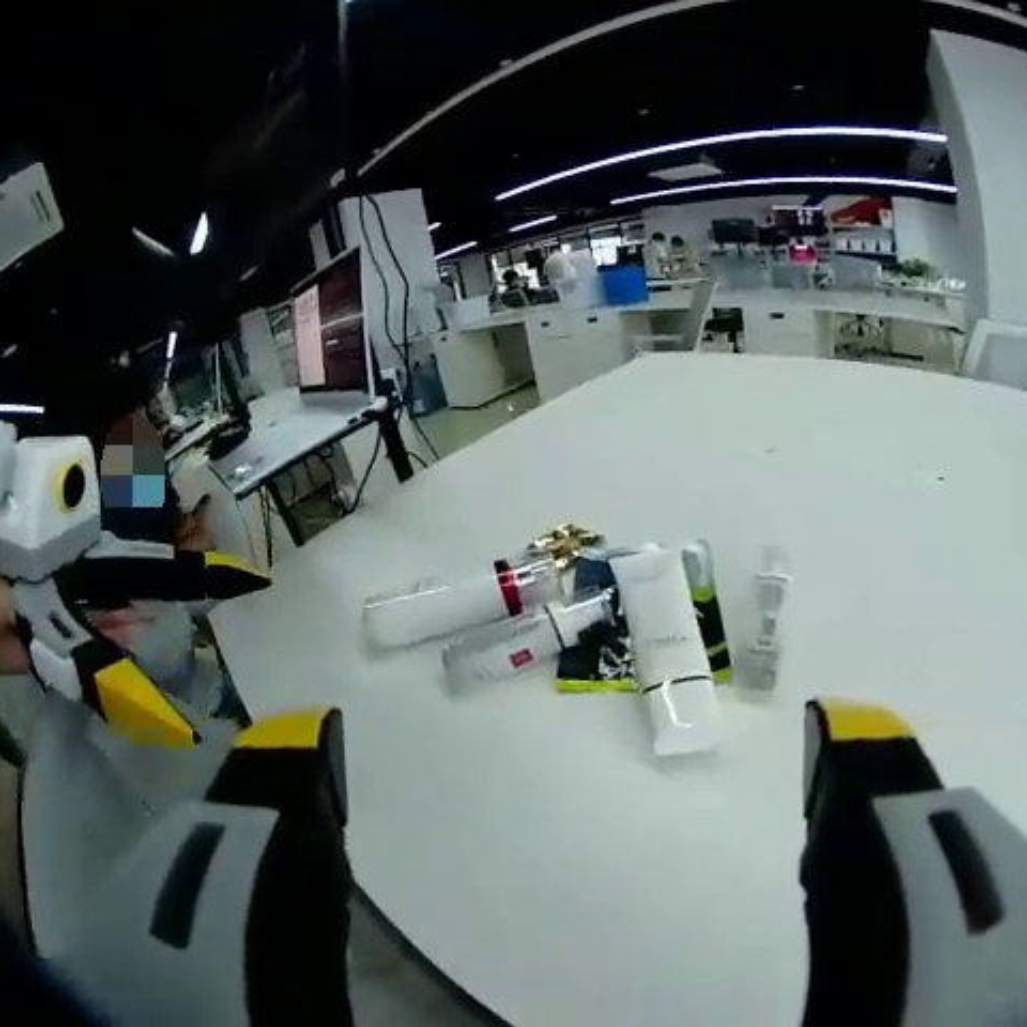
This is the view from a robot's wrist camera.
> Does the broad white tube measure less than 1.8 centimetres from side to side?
No
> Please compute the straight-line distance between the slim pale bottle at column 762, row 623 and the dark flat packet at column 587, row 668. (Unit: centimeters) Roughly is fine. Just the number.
12
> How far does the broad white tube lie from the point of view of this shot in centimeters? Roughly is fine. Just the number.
26
